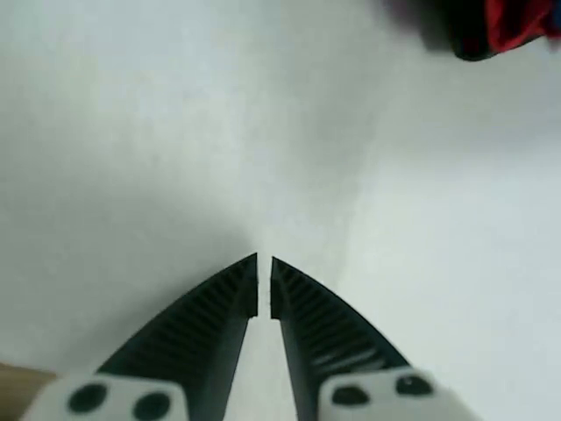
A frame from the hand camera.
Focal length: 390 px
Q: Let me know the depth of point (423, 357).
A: ~152 mm
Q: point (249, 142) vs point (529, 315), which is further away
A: point (529, 315)
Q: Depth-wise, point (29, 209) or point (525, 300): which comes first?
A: point (29, 209)
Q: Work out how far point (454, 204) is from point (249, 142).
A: ~84 mm
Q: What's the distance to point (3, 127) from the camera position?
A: ~112 mm
